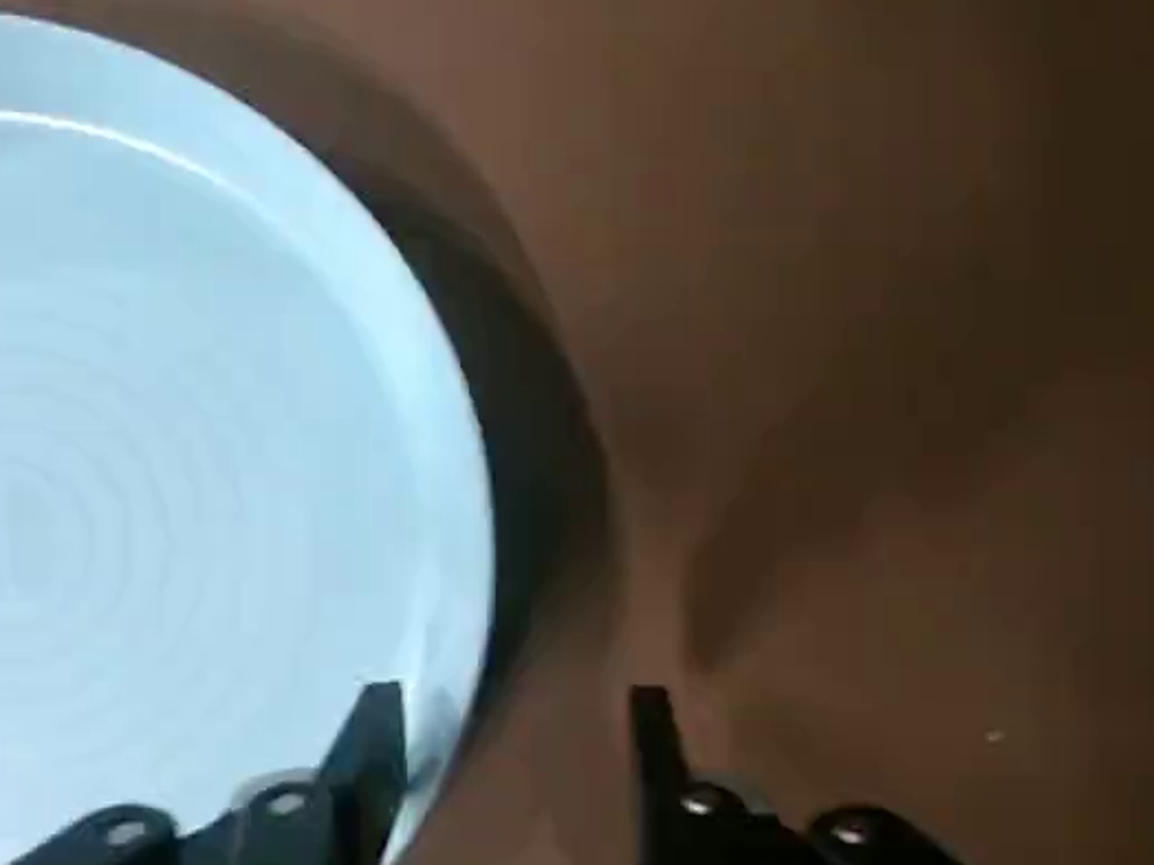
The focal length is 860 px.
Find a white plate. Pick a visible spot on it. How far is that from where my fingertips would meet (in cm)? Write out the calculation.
Where the fingertips would meet: at (522, 722), depth ≈ 15.6 cm
White plate: at (177, 474), depth ≈ 16.4 cm
Ahead = object depth - fingertip depth = 16.4 - 15.6 = 0.8 cm
Right of the fingertips ≈ -6.7 cm
Down from the fingertips ≈ -4.5 cm
Distance = √(ahead² + right² + down²) = √(0.8² + (-6.7)² + (-4.5)²) = 8.1 cm
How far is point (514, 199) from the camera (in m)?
0.163
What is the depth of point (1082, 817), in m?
0.177
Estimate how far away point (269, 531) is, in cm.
16.4
